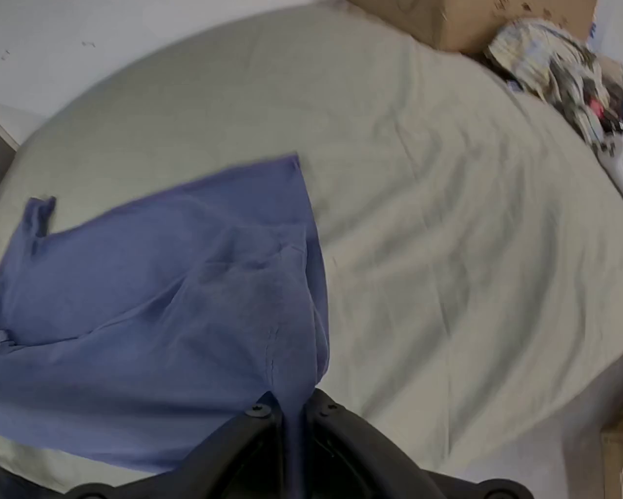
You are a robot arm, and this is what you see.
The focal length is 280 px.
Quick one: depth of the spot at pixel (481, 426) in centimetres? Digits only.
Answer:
15.7
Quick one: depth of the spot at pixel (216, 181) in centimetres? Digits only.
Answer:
29.7
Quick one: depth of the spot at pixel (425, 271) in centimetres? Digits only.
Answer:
22.6
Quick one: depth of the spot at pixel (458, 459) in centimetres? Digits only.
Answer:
14.8
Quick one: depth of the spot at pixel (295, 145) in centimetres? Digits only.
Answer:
32.2
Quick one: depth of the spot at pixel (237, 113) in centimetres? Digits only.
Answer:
38.0
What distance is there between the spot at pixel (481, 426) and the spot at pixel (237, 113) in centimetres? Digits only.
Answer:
47.2
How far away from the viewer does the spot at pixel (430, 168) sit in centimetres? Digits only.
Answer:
28.3
